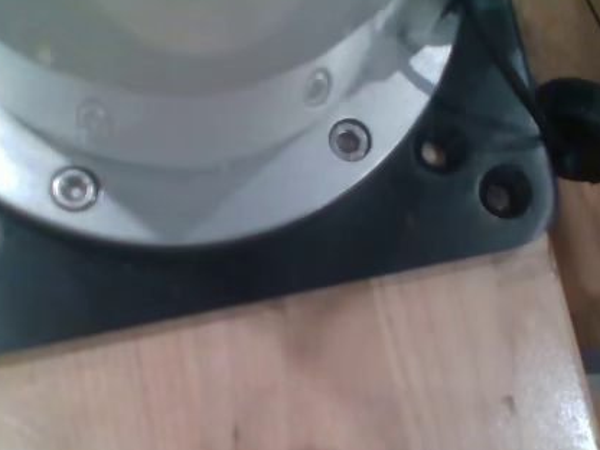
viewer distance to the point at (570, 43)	1089 millimeters
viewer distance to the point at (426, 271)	194 millimeters
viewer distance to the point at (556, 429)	192 millimeters
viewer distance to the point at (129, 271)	163 millimeters
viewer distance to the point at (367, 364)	189 millimeters
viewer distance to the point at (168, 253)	164 millimeters
